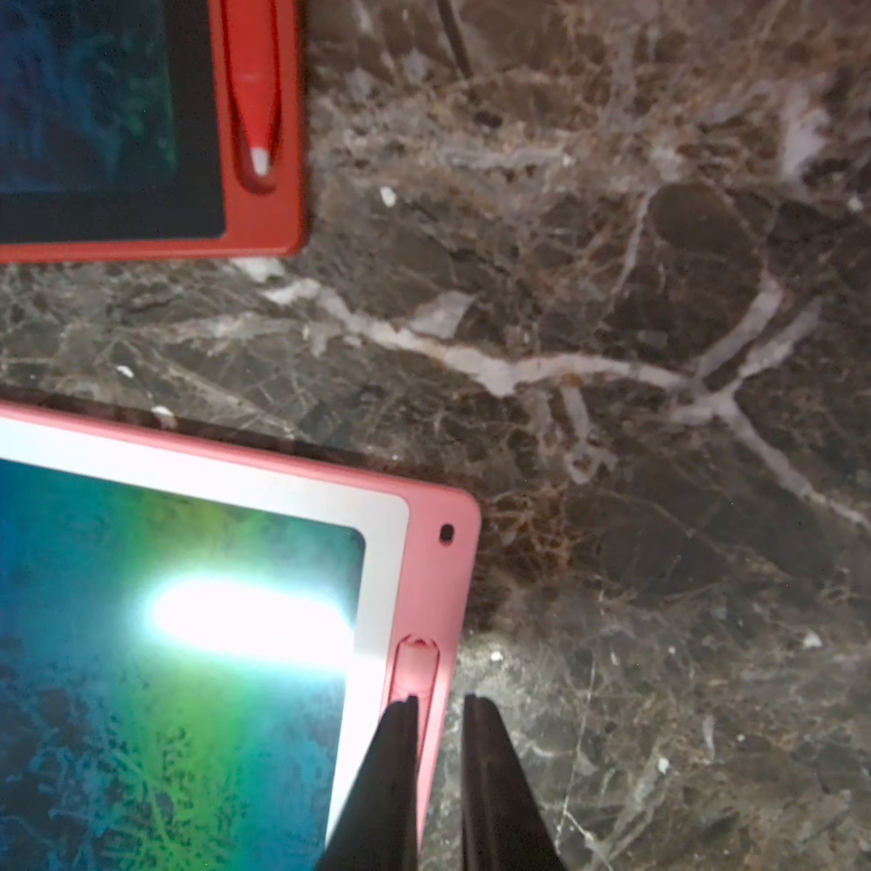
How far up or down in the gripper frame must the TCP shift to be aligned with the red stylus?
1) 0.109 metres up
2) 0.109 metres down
1)
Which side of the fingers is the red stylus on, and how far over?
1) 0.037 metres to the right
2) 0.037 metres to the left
2)
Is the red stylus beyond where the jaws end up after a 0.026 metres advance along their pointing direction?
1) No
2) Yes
2)
